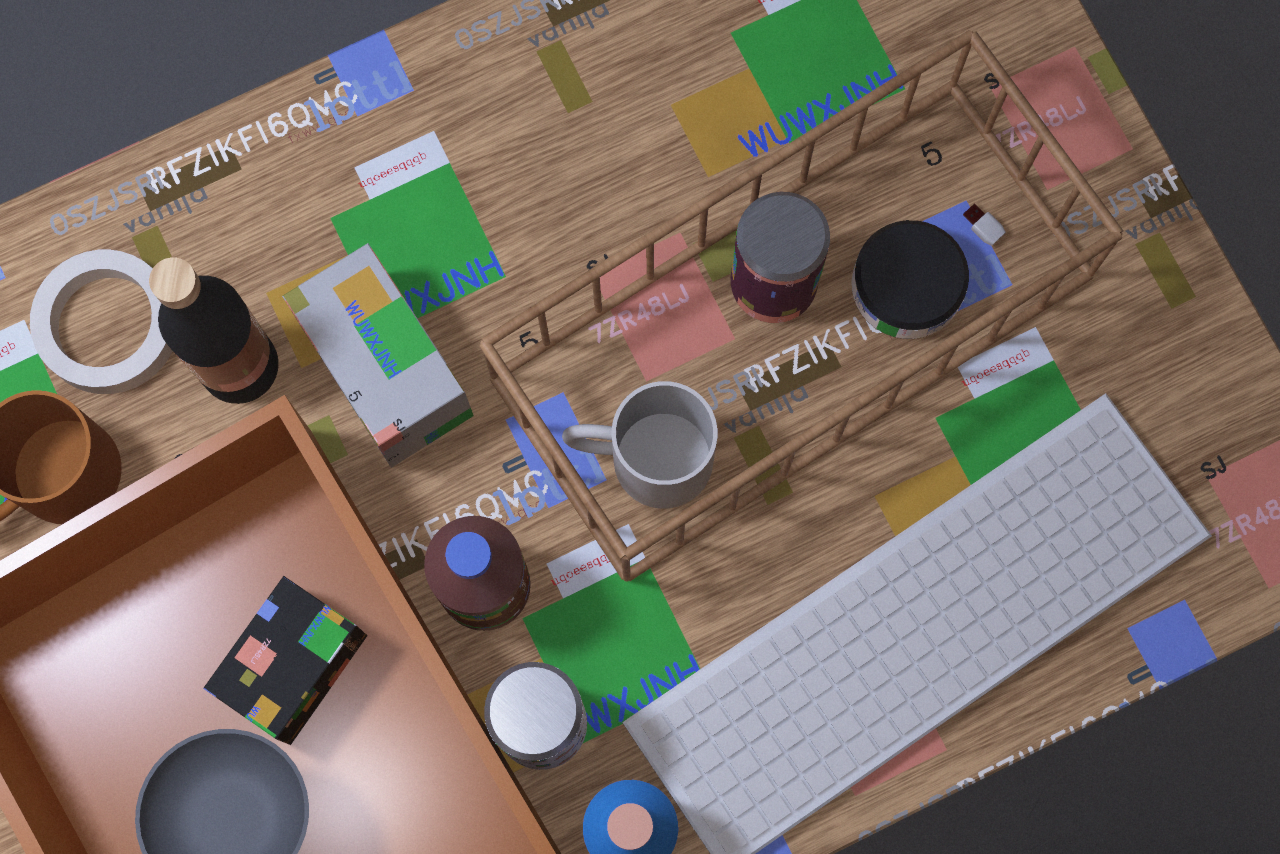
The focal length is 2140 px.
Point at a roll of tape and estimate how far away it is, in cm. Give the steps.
Location: (54, 305)
Opposite edges: (81, 254), (112, 393)
Apparent size = √((112 - 81)² + (393 - 254)²) = 142 px
True size ≈ 11.1 cm
Depth = focal length × true size / apparent size = 2140 × 11.1 / 142 = 167.3 cm
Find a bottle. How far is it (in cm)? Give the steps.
Location: (213, 332)
Opposite edges: (177, 356), (243, 301)
Apparent size = √((243 - 177)² + (356 - 301)²) = 86 px
True size ≈ 5.9 cm
Depth = focal length × true size / apparent size = 2140 × 5.9 / 86 = 146.8 cm
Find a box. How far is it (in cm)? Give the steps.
Location: (379, 355)
Opposite edges: (325, 269), (434, 440)
Apparent size = √((434 - 325)² + (440 - 269)²) = 203 px
True size ≈ 14.8 cm
Depth = focal length × true size / apparent size = 2140 × 14.8 / 203 = 156.0 cm
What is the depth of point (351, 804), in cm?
153.9
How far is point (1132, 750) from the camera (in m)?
2.203
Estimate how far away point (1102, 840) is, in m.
2.184
